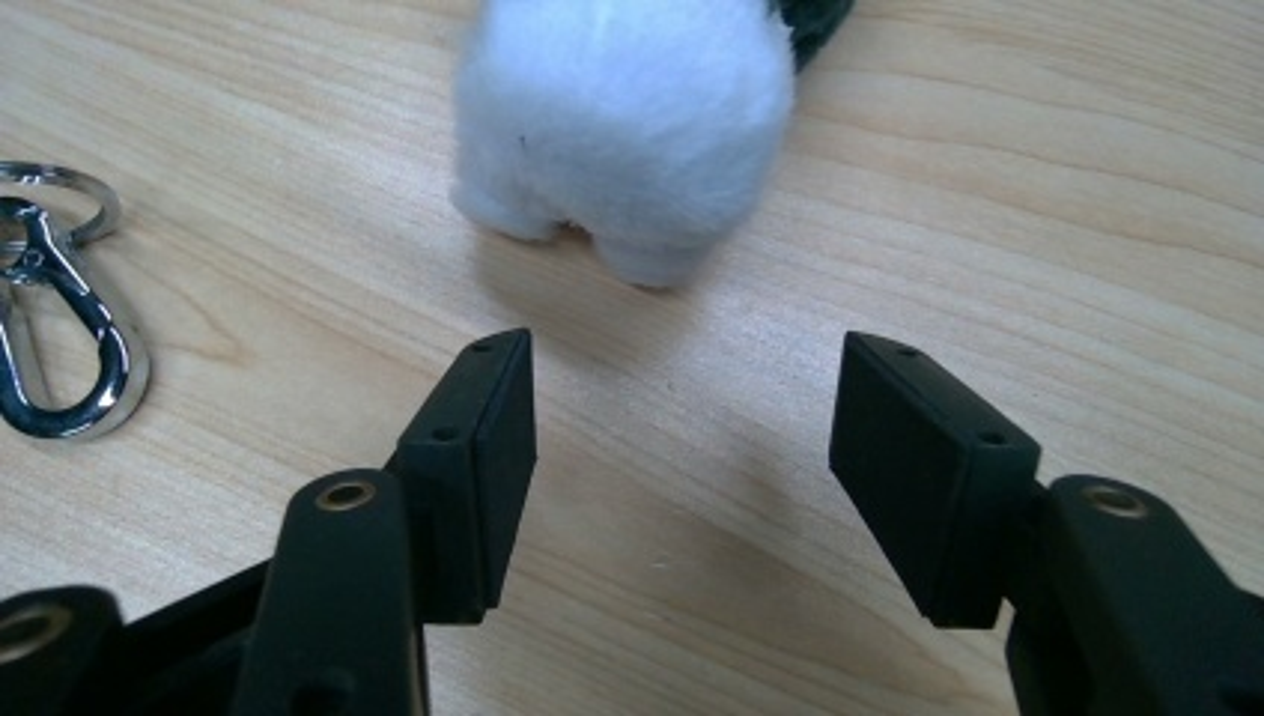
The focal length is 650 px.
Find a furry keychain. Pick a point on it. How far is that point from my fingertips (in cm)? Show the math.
Where the fingertips would meet: at (681, 407), depth ~ 11.2 cm
Furry keychain: at (624, 96), depth ~ 8.5 cm
Forward = object depth - fingertip depth = 8.5 - 11.2 = -2.7 cm
Right of the fingertips ~ -1.0 cm
Down from the fingertips ~ -4.3 cm
Straight-line distance = sqrt(forward**2 + right**2 + down**2) = sqrt((-2.7)**2 + (-1.0)**2 + (-4.3)**2) = 5.2 cm
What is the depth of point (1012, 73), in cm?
15.0
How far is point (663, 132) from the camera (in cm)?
8.7
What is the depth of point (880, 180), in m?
0.139
